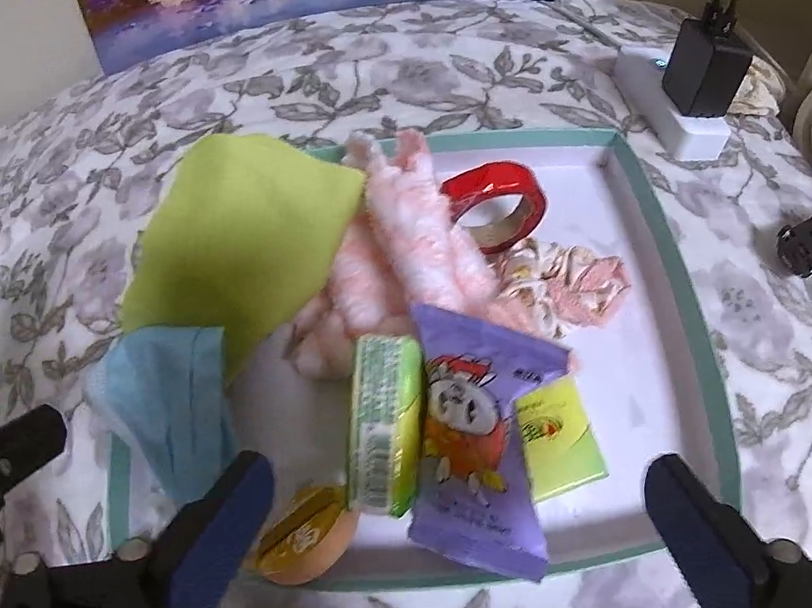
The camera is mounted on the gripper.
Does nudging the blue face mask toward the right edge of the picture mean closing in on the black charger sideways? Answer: yes
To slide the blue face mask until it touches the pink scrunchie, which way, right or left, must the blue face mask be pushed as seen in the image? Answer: right
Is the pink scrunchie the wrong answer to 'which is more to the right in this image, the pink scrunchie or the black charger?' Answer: yes
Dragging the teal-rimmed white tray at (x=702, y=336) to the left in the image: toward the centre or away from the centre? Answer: toward the centre
